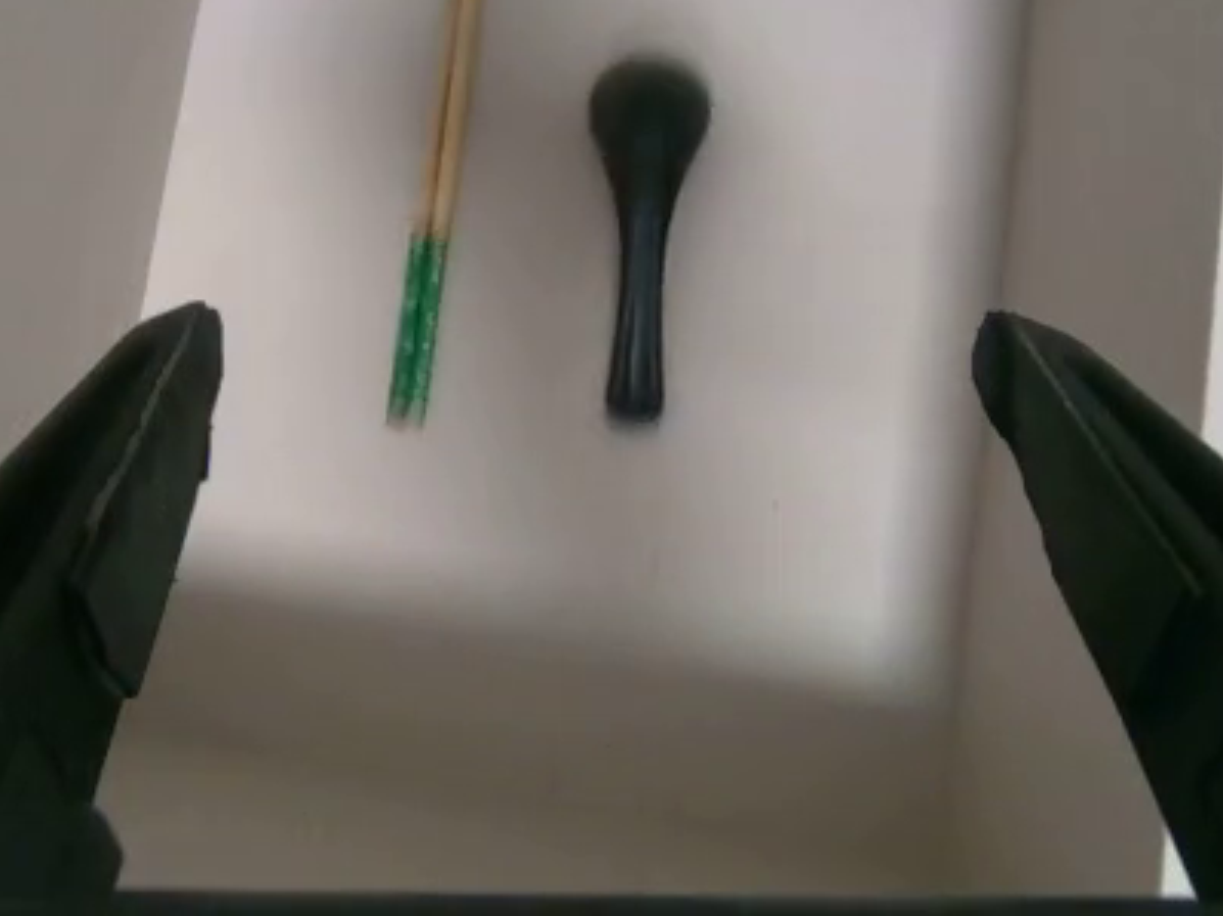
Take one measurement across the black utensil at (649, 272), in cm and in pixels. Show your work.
Physical size ≈ 14.5 cm
Edge pixels: (649, 59), (649, 421)
Size in the image = 421 − 59 = 362 px
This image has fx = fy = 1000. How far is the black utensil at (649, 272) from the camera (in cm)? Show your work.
Depth = focal length × physical size / size in the image = 1000 × 14.5 / 362 = 40.1 cm
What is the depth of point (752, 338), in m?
0.39
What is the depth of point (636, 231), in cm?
38.7
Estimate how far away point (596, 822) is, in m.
0.37
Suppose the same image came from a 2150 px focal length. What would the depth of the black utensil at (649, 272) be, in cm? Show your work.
Depth = focal length × physical size / size in the image = 2150 × 14.5 / 362 = 86.1 cm
